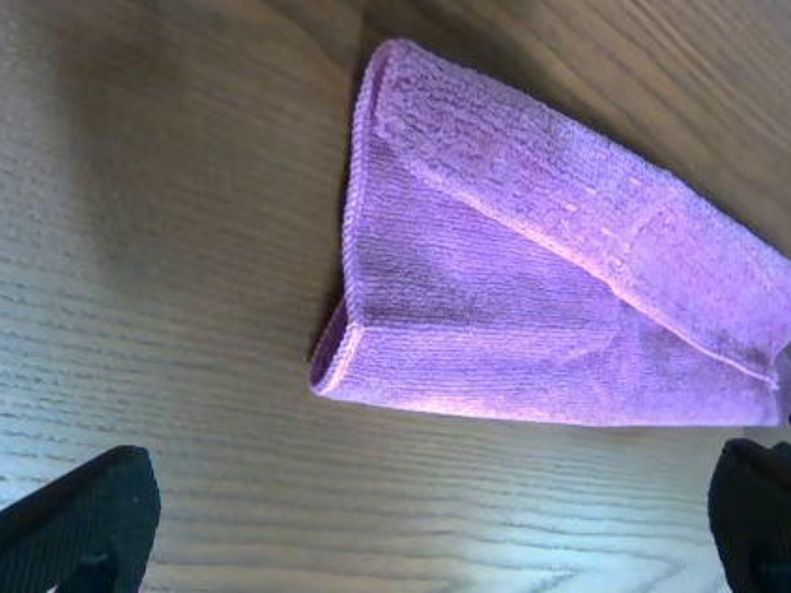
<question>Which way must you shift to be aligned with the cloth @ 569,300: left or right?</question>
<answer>Relative to the gripper, the cloth @ 569,300 is on the right.</answer>
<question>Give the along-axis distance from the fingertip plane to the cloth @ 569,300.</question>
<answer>The approach depth from the fingertips to the cloth @ 569,300 is about 0.154 meters.</answer>
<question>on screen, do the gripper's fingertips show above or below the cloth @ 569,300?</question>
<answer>The gripper's fingertips appear below the cloth @ 569,300 in the image.</answer>
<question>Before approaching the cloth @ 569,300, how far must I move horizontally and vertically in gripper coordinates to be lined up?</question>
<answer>The alignment correction needed for the cloth @ 569,300 in the gripper's frame is 0.063 meters right and 0.058 meters down.</answer>
